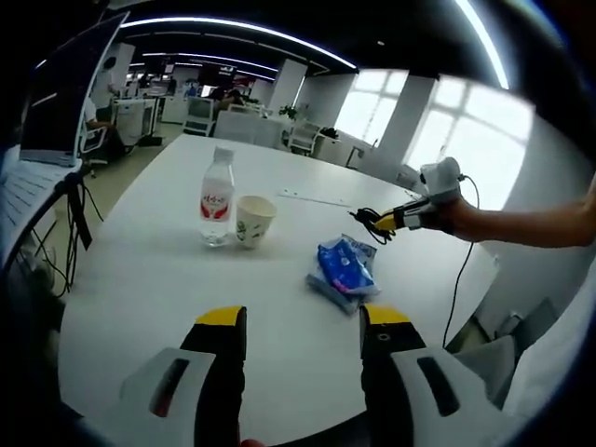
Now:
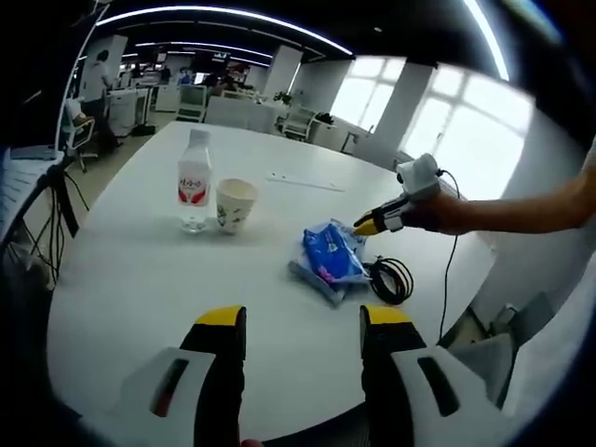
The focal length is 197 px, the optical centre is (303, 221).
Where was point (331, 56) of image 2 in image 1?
[336, 70]
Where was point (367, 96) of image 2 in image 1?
[371, 110]
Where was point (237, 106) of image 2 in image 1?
[245, 120]
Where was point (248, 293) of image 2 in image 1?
[268, 304]
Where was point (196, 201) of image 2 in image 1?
[218, 217]
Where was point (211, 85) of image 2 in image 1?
[218, 98]
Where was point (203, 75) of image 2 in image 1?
[210, 88]
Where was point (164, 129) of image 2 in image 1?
[175, 142]
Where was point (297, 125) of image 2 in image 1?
[302, 139]
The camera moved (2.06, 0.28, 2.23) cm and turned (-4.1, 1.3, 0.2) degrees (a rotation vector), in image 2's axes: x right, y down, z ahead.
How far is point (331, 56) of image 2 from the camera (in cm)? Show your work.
Match in image 1: (336, 70)
Lens distortion: too large to triangulate
Estimated depth ~ 387.3 cm
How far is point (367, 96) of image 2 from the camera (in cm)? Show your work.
Match in image 1: (371, 110)
Lens distortion: too large to triangulate
Estimated depth ~ 320.4 cm
